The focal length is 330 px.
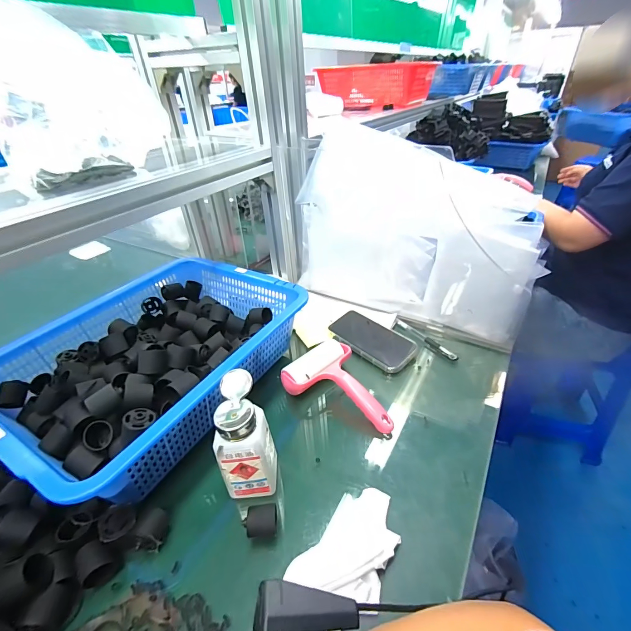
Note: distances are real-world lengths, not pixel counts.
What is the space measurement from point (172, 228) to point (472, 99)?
4.808 ft

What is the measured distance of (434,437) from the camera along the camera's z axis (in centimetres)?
44.3

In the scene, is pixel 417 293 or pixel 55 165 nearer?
pixel 55 165

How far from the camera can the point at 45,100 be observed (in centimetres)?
40.5

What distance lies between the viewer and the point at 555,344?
983 millimetres

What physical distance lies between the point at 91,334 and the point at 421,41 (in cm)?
228.0

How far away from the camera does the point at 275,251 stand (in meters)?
0.719

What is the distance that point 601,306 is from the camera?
82.4cm

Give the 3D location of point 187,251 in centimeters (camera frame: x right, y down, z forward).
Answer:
(-36.3, -18.2, 96.7)

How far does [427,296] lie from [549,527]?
3.075 feet

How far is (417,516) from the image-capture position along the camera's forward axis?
37.9cm

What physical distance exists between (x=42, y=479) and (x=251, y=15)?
626 millimetres

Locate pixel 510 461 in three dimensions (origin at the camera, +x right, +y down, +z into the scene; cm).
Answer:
(68.0, 50.5, 114.5)

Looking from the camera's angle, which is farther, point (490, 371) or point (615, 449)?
point (615, 449)

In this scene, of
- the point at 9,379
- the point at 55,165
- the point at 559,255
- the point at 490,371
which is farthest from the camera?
the point at 559,255

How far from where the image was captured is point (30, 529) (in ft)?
1.127

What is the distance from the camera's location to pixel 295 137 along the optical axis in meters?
0.639

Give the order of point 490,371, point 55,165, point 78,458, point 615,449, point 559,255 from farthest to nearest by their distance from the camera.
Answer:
1. point 615,449
2. point 559,255
3. point 490,371
4. point 55,165
5. point 78,458

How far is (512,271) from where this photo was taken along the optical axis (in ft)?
1.648

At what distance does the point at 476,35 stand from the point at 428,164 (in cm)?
196.3

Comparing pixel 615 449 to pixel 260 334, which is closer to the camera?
pixel 260 334

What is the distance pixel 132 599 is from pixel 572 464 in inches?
51.80

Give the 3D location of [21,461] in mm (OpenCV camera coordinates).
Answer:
(-281, 139, 333)
